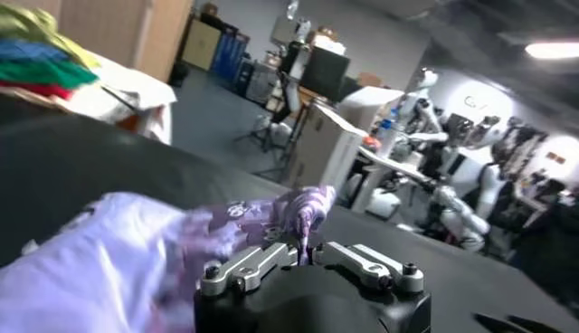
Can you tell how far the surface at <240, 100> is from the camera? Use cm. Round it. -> 567 centimeters
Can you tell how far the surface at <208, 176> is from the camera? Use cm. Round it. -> 57 centimeters
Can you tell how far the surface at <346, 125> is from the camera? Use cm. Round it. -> 146 centimeters
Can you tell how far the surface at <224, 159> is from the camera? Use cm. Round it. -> 283 centimeters
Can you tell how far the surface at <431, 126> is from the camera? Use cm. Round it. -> 276 centimeters
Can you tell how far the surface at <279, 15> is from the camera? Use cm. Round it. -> 661 centimeters
